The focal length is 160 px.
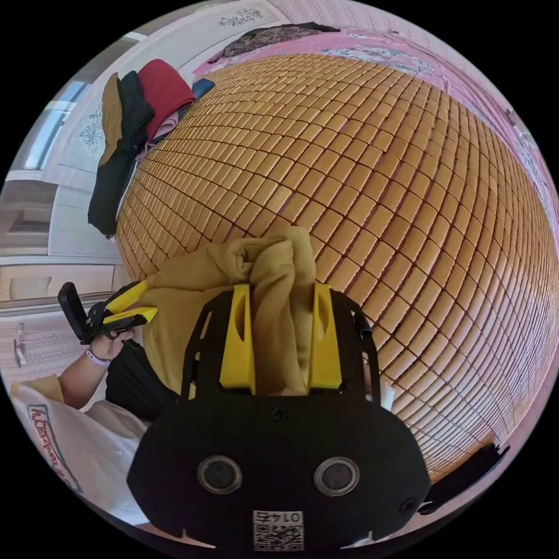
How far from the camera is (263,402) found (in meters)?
0.047

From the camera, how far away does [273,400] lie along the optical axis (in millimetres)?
47

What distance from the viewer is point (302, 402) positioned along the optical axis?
4.7 cm
